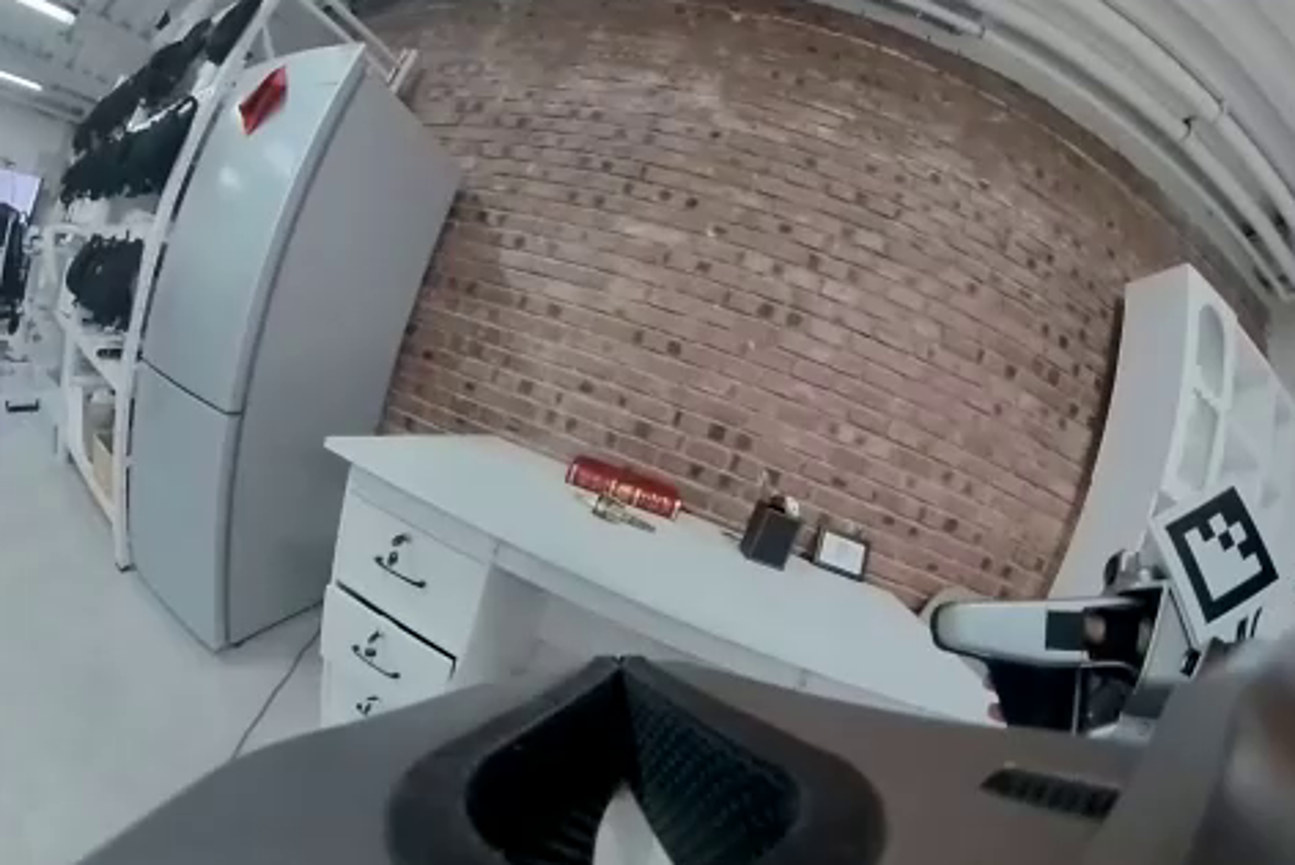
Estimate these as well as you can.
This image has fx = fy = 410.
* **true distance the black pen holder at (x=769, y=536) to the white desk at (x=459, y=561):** 59.8 cm
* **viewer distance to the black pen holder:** 81.5 cm
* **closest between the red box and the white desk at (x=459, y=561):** the white desk
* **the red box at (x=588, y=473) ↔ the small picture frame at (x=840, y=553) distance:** 68.2 cm
